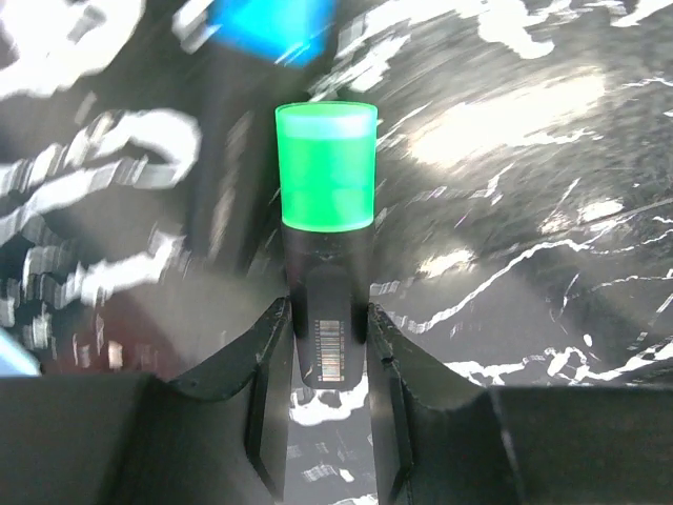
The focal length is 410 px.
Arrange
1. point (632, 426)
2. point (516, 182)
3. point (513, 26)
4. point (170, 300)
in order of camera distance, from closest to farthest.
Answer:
1. point (632, 426)
2. point (513, 26)
3. point (516, 182)
4. point (170, 300)

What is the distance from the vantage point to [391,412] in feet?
0.225

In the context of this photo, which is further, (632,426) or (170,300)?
(170,300)

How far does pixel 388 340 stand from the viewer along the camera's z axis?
0.104 metres

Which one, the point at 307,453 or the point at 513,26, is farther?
the point at 307,453

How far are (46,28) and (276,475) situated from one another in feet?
0.432

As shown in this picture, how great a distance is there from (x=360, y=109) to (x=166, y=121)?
0.205ft

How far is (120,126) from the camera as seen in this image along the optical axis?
0.126 meters

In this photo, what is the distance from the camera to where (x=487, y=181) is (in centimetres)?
14.0

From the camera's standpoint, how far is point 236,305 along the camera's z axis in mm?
163

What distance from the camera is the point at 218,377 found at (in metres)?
0.079

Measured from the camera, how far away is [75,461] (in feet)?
0.099

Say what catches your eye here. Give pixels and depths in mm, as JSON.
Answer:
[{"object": "green-capped marker", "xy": [327, 179], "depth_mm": 107}]

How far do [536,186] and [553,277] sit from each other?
4.1 cm

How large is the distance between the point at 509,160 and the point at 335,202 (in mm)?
65

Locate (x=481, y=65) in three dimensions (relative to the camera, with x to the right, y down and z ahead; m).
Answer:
(0.042, -0.057, 0.121)

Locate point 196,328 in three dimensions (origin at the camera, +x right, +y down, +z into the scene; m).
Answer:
(-0.059, 0.030, 0.169)

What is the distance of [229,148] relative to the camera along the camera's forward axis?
12.9cm
